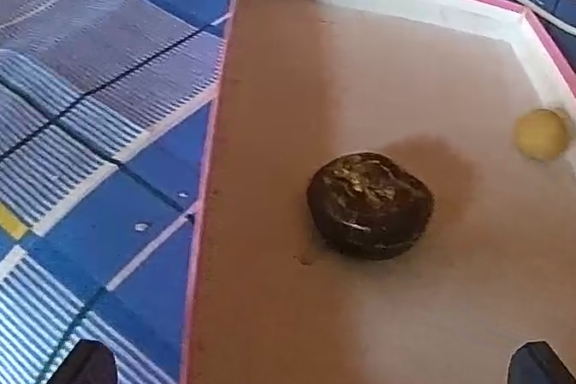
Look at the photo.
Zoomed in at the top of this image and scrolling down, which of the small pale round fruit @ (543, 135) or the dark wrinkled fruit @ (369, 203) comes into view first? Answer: The small pale round fruit.
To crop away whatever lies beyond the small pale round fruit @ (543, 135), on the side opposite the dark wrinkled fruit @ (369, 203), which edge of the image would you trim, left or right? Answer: Right.
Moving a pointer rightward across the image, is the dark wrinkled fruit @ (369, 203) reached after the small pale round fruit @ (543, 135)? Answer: No.
